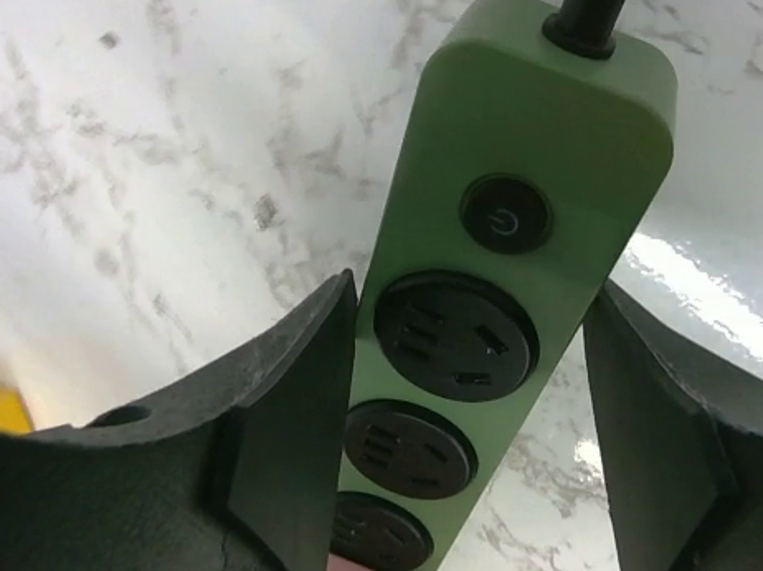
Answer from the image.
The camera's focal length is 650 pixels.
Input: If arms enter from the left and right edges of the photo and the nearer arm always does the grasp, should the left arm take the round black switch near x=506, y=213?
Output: no
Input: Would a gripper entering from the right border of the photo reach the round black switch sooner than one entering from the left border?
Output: yes
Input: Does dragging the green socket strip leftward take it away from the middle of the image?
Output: no
